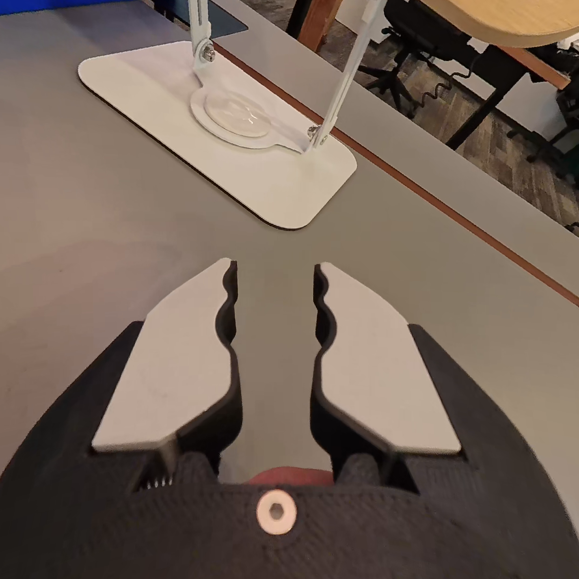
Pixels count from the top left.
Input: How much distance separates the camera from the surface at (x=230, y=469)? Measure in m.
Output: 0.154 metres.
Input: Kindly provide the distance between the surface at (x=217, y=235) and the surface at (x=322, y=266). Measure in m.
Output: 0.122 metres.
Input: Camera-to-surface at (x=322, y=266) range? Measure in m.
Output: 0.124 metres.
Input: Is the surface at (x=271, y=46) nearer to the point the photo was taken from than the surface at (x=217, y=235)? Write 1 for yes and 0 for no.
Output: 0
